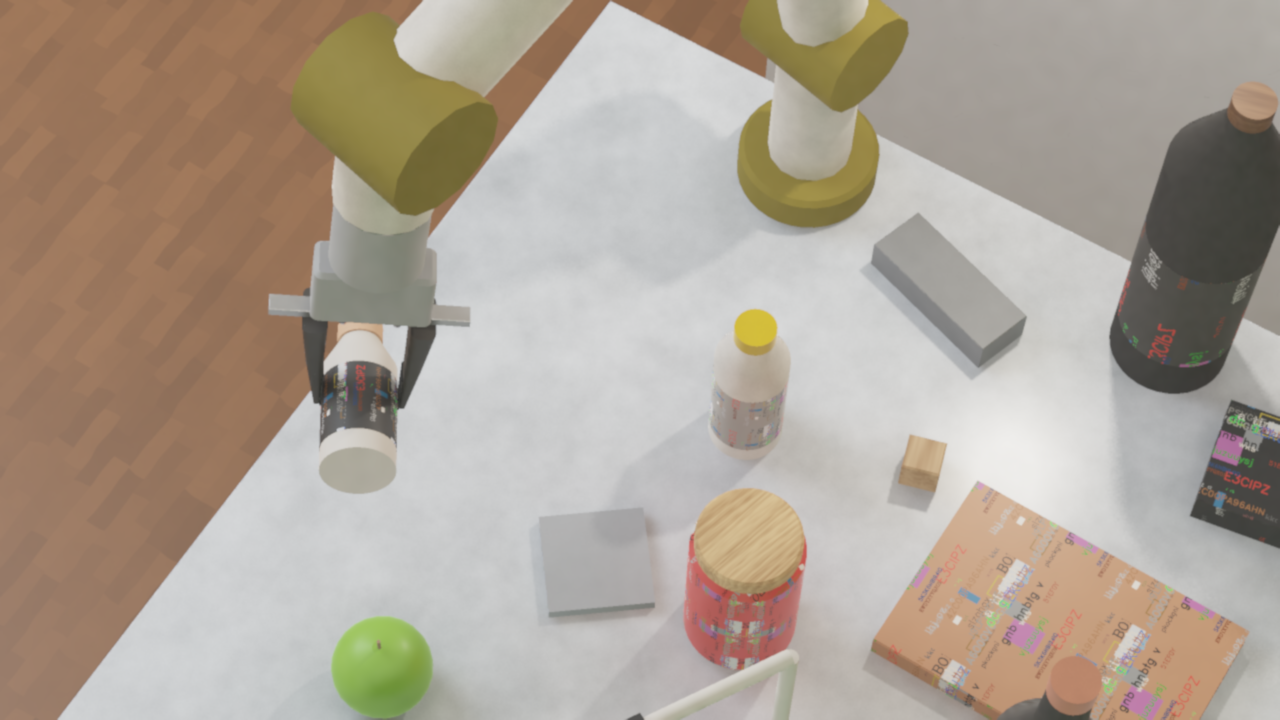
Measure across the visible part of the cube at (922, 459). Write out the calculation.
Actual size ≈ 3.6 cm
Opposite edges: (916, 487), (928, 439)
Size in pixels = √((928 − 916)² + (487 − 439)²) = 49 px
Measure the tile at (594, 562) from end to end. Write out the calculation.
Actual size ≈ 7.5 cm
Opposite edges: (543, 567), (649, 557)
Size in pixels = √((649 − 543)² + (567 − 557)²) = 106 px
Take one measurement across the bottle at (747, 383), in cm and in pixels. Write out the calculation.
Actual size ≈ 5.2 cm
Opposite edges: (712, 380), (787, 388)
Size in pixels = √((787 − 712)² + (388 − 380)²) = 75 px
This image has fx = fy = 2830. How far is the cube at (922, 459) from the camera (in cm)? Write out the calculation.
Distance from the camera = focal length × actual size / size in pixels = 2830 × 3.6 / 49 = 207.9 cm
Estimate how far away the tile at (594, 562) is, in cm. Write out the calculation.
Distance from the camera = focal length × actual size / size in pixels = 2830 × 7.5 / 106 = 200.2 cm
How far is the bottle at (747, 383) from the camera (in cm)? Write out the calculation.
Distance from the camera = focal length × actual size / size in pixels = 2830 × 5.2 / 75 = 196.2 cm
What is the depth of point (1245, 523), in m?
2.01
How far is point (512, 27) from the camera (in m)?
1.61
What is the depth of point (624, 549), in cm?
199.8
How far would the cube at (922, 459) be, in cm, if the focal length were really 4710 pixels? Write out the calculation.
Distance from the camera = focal length × actual size / size in pixels = 4710 × 3.6 / 49 = 346.0 cm
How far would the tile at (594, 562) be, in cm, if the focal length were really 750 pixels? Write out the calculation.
Distance from the camera = focal length × actual size / size in pixels = 750 × 7.5 / 106 = 53.1 cm
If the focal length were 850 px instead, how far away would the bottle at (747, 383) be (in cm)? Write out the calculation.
Distance from the camera = focal length × actual size / size in pixels = 850 × 5.2 / 75 = 58.9 cm
